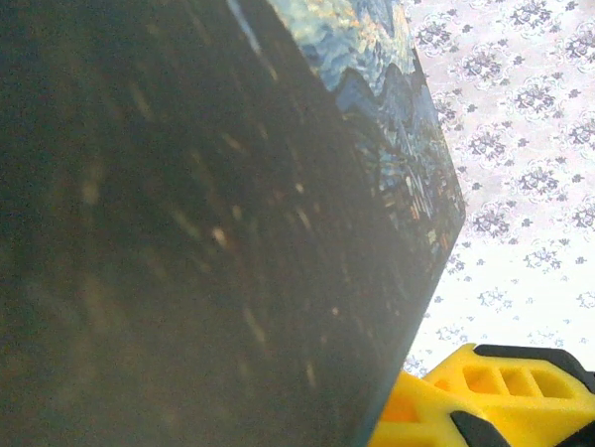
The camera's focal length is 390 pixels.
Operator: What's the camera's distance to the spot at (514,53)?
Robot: around 0.549 meters
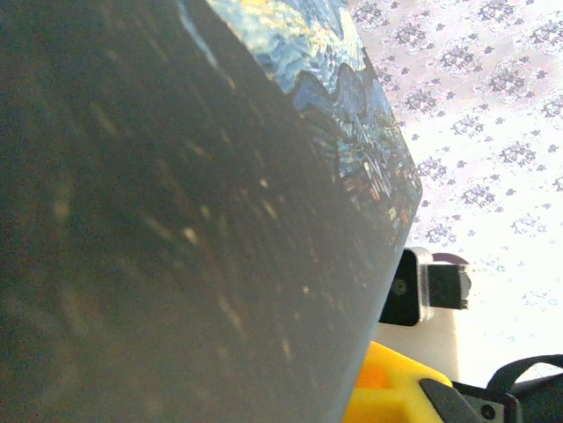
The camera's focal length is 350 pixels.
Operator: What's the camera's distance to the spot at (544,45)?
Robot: around 0.529 meters
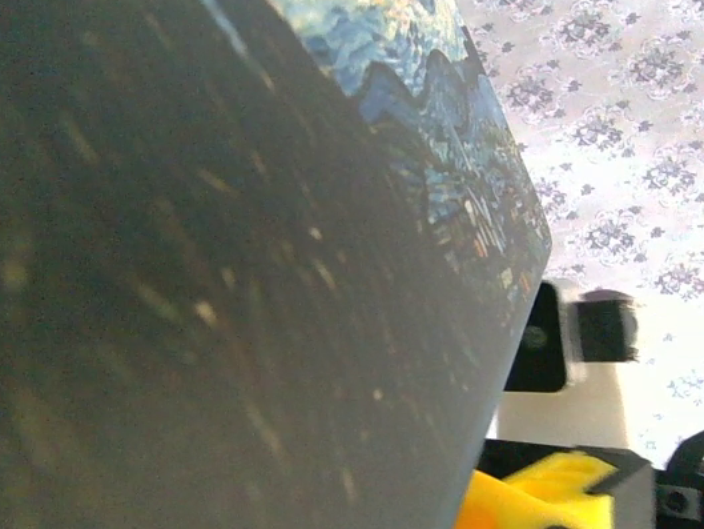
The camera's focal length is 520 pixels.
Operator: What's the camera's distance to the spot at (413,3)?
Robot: around 0.099 meters
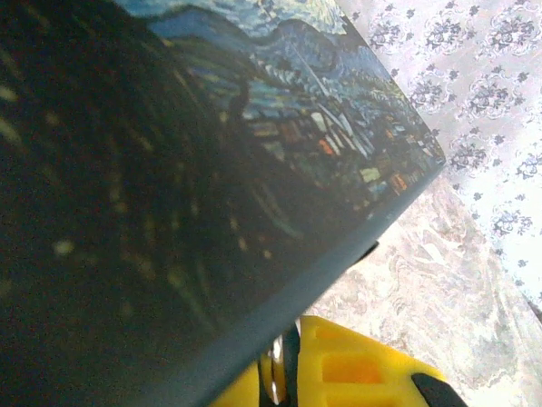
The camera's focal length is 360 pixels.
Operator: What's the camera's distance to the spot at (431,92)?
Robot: around 0.546 meters
